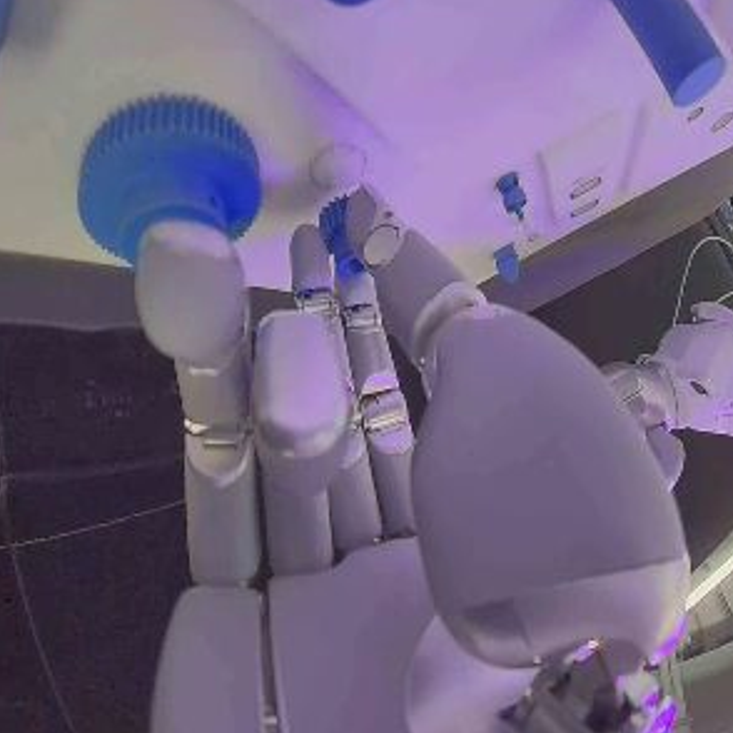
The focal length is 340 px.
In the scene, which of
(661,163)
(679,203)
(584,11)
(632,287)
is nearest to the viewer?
(584,11)

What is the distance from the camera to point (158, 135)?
0.245 ft

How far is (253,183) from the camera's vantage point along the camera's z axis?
10.3cm

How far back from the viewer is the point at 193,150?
0.083 m

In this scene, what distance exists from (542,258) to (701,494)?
3.878 ft

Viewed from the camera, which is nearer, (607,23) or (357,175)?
(607,23)

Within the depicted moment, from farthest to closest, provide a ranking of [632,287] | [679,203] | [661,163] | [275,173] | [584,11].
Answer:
[632,287] > [679,203] > [661,163] > [275,173] > [584,11]

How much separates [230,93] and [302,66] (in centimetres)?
2.2

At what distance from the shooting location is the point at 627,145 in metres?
0.145

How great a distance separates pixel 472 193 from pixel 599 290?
1.975ft

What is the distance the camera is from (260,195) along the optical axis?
0.357 feet

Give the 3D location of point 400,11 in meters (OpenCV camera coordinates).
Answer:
(0.004, -0.068, 0.063)

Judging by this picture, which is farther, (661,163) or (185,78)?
(661,163)

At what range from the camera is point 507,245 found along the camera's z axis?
0.874ft

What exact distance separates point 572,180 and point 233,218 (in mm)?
191

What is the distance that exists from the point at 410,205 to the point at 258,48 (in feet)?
0.366

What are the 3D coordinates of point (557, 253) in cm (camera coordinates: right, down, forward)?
(21.7, -10.5, 33.5)

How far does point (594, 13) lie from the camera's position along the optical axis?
0.063 metres

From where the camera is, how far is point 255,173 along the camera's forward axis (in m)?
0.102

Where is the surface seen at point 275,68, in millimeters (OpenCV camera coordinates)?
(-29, -66, 81)

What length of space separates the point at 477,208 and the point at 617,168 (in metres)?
0.103

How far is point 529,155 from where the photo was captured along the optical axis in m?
0.152

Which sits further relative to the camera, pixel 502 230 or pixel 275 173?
pixel 502 230
